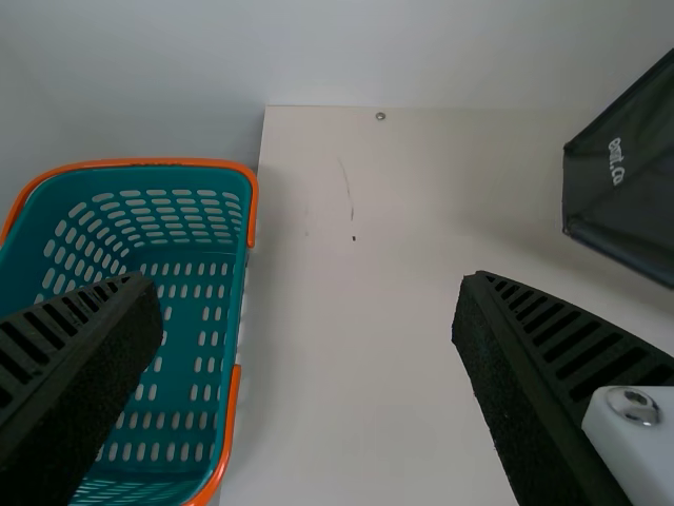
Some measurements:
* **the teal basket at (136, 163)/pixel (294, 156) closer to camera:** the teal basket at (136, 163)
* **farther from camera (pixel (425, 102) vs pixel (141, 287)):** pixel (425, 102)
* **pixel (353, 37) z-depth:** 0.519 m
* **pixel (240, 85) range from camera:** 0.585 m
